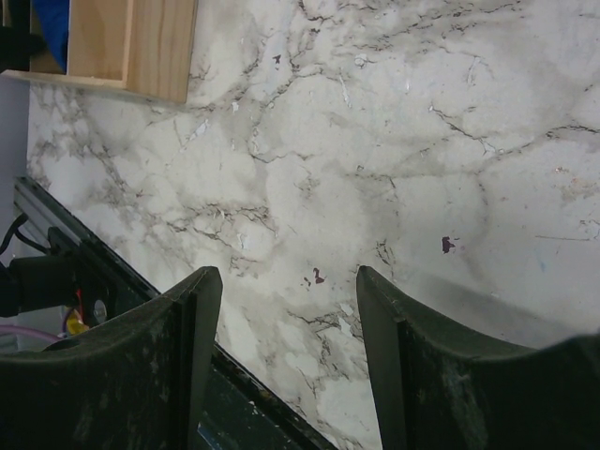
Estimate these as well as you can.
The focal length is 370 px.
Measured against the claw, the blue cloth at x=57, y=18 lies left.
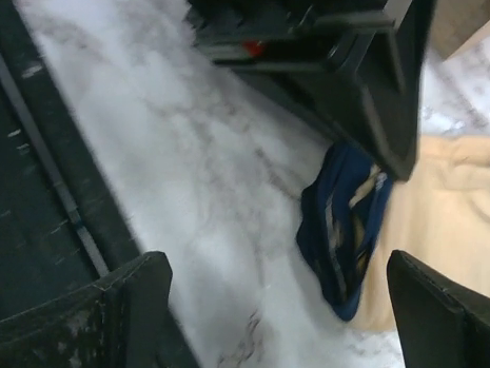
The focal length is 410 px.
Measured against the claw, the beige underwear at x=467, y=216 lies right.
